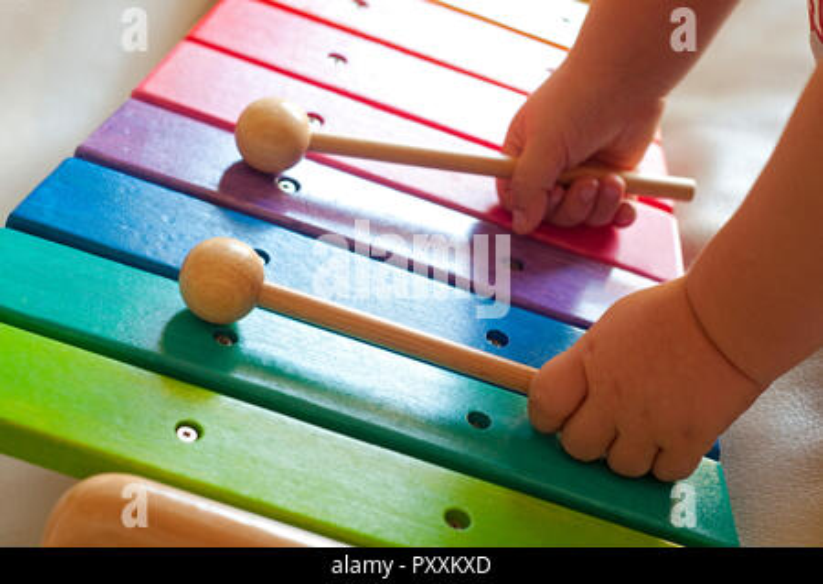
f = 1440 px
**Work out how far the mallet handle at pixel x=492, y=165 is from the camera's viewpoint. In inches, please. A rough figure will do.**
~19 inches.

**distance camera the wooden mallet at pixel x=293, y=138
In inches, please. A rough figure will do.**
~18 inches.

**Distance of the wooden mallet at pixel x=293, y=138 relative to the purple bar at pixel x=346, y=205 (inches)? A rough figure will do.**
~1 inch.

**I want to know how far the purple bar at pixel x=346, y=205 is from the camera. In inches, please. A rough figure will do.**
~18 inches.

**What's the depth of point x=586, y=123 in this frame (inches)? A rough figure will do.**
~19 inches.

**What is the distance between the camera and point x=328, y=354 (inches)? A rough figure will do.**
~16 inches.

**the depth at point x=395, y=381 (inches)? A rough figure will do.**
~16 inches.

